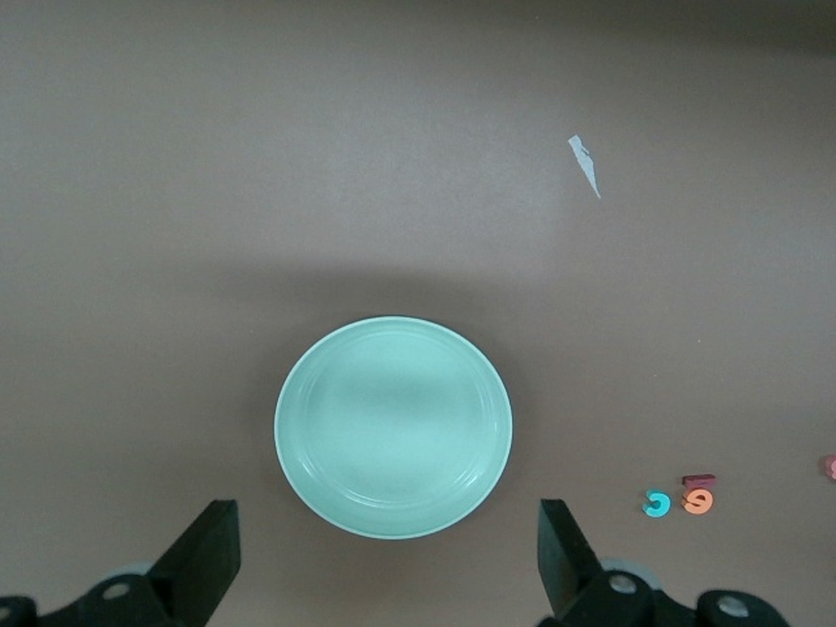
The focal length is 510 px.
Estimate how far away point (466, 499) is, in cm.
44.1
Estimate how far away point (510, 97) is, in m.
0.402
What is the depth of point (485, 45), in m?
0.394
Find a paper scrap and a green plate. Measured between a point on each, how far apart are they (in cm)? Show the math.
Paper scrap: pixel (581, 153), depth ≈ 41.2 cm
Green plate: pixel (393, 410), depth ≈ 44.2 cm
Difference in the image plane ≈ 26.5 cm
Depth difference = 44.2 − 41.2 = 3.0 cm
Total distance = √(difference in the image plane² + depth difference²) = √(26.5² + 3.0²) = 26.7 cm
